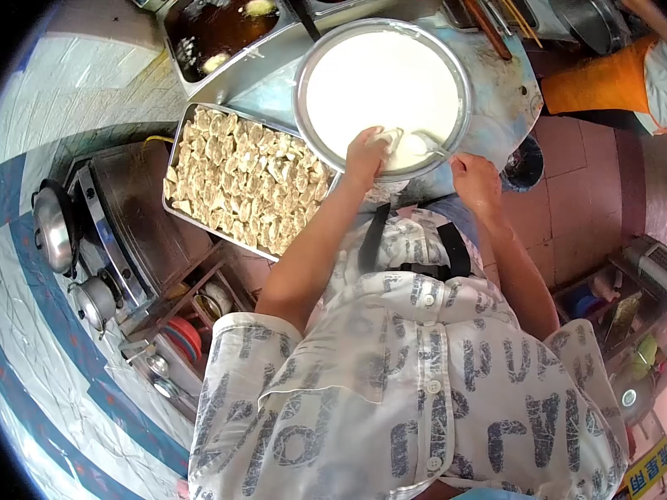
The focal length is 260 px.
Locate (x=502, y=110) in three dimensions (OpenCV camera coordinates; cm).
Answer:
(42.3, -37.2, 48.1)

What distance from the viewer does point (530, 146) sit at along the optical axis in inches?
34.30

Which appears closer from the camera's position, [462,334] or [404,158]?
[462,334]

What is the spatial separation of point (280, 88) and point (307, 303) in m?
0.510

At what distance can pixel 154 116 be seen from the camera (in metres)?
0.708

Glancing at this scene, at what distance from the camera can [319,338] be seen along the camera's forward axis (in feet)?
0.795

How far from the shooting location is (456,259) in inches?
12.44

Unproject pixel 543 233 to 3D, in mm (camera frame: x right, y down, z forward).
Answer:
(1301, -127, 1200)

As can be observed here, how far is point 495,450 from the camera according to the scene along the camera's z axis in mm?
127

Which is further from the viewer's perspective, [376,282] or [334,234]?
[334,234]

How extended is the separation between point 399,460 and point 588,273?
2.105 m

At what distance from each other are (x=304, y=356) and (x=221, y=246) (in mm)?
1482

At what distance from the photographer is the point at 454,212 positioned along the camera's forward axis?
55.2cm

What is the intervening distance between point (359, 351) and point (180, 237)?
131.5 cm

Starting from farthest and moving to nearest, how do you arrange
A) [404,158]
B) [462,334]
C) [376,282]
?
[404,158]
[376,282]
[462,334]

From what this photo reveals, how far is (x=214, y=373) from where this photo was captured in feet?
0.808

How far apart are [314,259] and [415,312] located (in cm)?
16.3

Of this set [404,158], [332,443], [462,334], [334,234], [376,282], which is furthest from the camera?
[404,158]

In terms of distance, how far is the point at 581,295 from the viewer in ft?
3.987

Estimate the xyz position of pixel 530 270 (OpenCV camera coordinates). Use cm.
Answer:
(30.3, 2.8, 31.0)

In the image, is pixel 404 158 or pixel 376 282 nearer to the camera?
pixel 376 282

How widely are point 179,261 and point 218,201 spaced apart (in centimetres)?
69.0

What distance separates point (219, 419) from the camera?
18.7 cm
